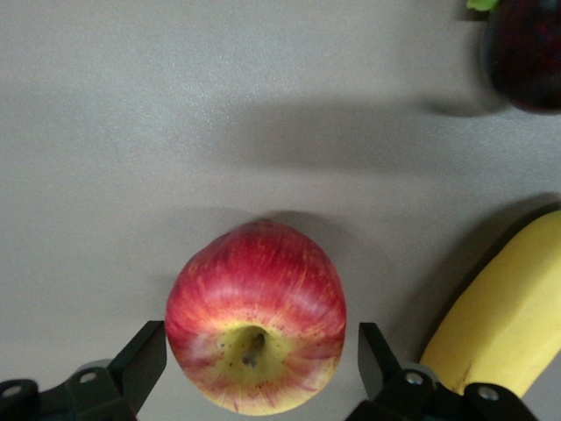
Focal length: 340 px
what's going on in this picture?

a black two-fingered gripper is positioned around a red and yellow apple on a grey surface, with part of a banana on the right and a dark, rounded object in the top right corner.

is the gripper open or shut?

it's open, with its two fingers spread apart.

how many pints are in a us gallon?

there are 8 pints in a us gallon.

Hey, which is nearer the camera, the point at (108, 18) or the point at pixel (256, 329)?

The point at pixel (256, 329)

